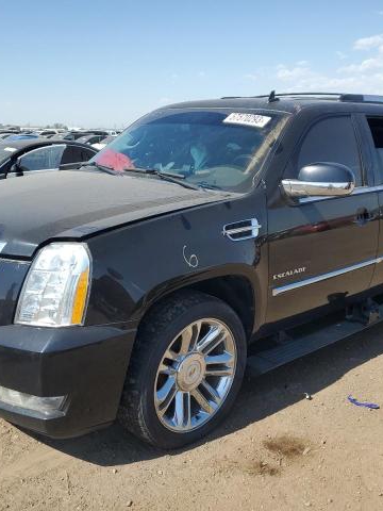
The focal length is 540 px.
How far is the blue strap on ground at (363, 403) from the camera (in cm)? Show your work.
Edge pixels: (346, 398), (380, 408)
Actual size ≈ 23.1 cm
Size in pixels = √((380 − 346)² + (408 − 398)²) = 35 px
Depth = focal length × actual size ÷ size in pixels = 540 × 23.1 ÷ 35 = 356.4 cm
